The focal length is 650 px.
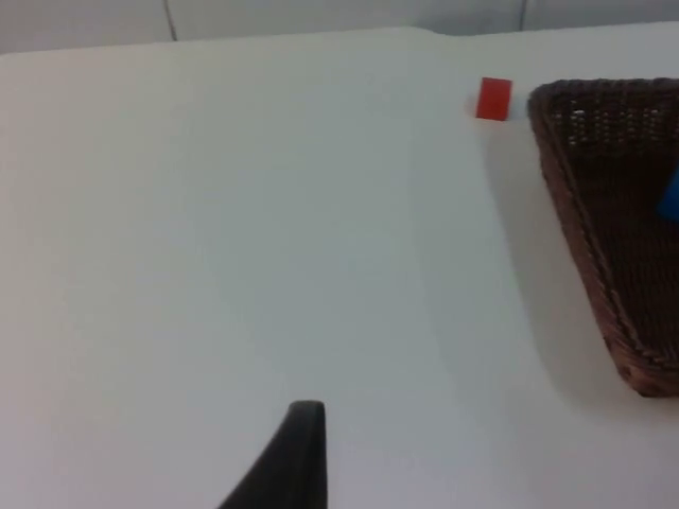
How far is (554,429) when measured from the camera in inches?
16.73

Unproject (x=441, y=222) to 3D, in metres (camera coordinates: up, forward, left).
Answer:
(0.037, 0.547, -0.082)

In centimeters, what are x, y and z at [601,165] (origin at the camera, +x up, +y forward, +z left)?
(8.8, 57.7, -22.6)

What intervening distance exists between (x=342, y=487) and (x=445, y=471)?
65 millimetres

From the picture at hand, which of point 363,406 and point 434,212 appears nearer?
point 363,406

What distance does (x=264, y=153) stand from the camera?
23.86 inches

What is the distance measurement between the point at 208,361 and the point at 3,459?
0.455 ft

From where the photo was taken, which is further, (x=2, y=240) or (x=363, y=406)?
(x=2, y=240)

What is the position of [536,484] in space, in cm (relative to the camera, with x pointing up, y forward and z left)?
(-13.4, 40.2, -11.8)

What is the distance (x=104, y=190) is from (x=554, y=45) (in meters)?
0.50

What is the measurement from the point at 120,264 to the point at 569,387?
1.141 feet

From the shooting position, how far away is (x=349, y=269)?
1.685ft

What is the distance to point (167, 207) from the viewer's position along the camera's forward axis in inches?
22.00

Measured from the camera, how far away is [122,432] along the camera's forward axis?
1.394ft

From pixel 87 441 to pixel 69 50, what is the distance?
47.9cm

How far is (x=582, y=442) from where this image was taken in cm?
41.9

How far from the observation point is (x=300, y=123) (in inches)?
24.99

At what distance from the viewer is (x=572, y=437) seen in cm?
42.2

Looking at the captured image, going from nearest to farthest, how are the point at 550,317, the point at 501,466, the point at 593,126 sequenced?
the point at 501,466
the point at 550,317
the point at 593,126

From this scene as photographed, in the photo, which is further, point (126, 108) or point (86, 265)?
point (126, 108)

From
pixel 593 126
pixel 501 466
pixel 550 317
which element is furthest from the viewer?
pixel 593 126

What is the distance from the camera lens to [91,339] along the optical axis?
1.545ft

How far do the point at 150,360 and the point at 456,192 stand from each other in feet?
0.95
